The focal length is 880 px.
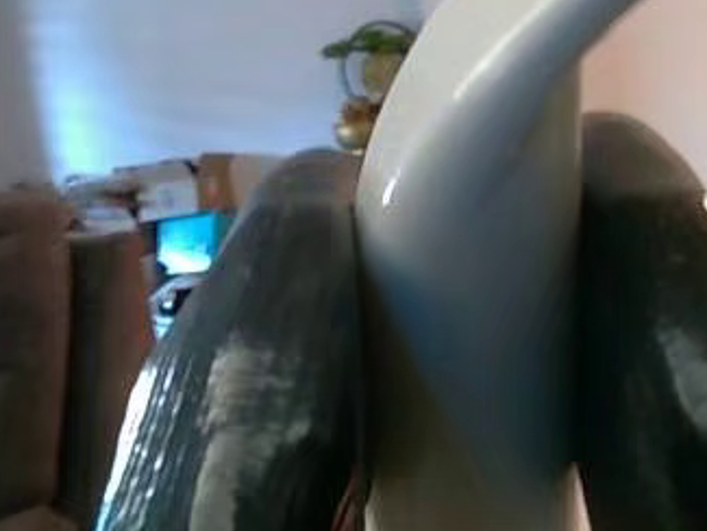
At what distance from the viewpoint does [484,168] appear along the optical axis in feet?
0.215

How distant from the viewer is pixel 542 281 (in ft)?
0.234

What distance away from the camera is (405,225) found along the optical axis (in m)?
0.069

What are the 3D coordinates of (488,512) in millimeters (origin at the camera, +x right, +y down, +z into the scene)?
(12, 22, 84)

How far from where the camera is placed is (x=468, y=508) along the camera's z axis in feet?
0.275

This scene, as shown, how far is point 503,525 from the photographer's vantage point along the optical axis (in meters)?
0.085

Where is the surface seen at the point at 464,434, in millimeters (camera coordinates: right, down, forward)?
(10, 14, 79)

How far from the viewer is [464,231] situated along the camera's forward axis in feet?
0.222

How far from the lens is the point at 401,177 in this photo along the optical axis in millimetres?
69

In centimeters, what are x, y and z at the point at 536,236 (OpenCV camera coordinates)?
(1.4, -0.2, 6.9)

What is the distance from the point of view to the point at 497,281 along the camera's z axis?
7.0 cm

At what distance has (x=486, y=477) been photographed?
0.082 metres
